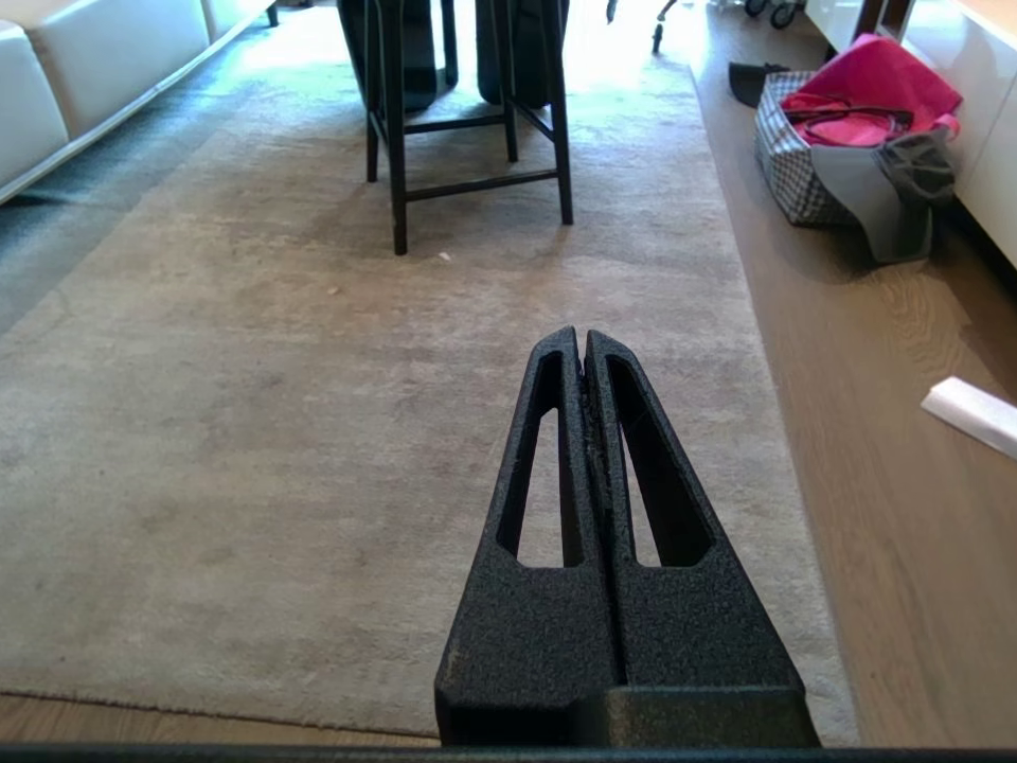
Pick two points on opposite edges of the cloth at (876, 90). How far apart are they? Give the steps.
Actual size ~ 38.0 cm
Edges: (798, 90), (955, 90)
Size in the image = 955 - 798 = 157 px
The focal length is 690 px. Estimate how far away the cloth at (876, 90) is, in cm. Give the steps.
Distance from the camera = focal length * actual size / size in the image = 690 * 38.0 / 157 = 167.0 cm
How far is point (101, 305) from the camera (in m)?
1.34
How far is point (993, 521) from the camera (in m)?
0.97
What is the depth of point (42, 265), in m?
1.45
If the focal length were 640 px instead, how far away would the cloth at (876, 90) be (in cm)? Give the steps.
Distance from the camera = focal length * actual size / size in the image = 640 * 38.0 / 157 = 154.9 cm
